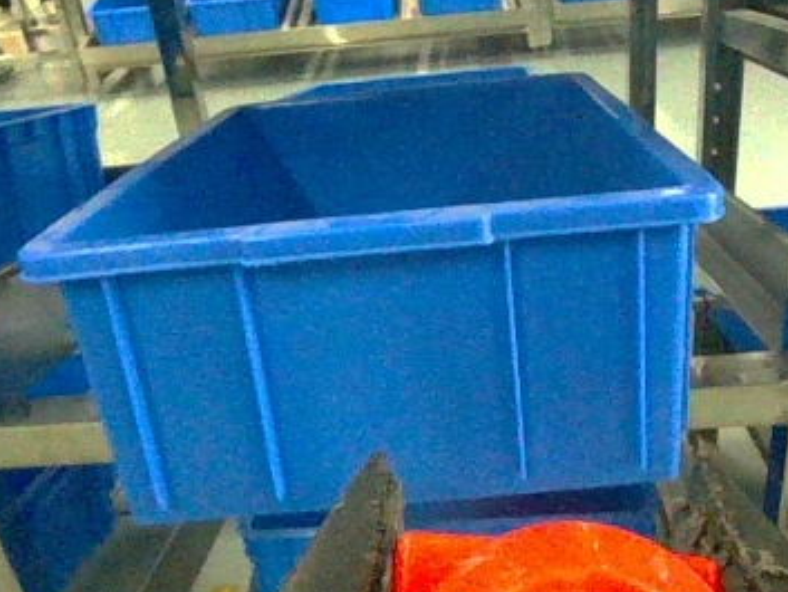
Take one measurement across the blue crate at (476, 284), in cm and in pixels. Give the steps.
Actual size ~ 31.9 cm
Endpoints: (75, 318), (693, 267)
Apparent size = sqrt((693 - 75)**2 + (318 - 267)**2) = 620 px
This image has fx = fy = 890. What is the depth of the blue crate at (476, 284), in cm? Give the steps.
Distance from the camera = focal length * actual size / apparent size = 890 * 31.9 / 620 = 45.8 cm
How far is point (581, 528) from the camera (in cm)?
8.2
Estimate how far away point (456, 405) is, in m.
0.478
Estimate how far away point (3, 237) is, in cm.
104.2
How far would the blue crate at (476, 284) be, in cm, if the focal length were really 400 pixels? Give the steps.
Distance from the camera = focal length * actual size / apparent size = 400 * 31.9 / 620 = 20.6 cm
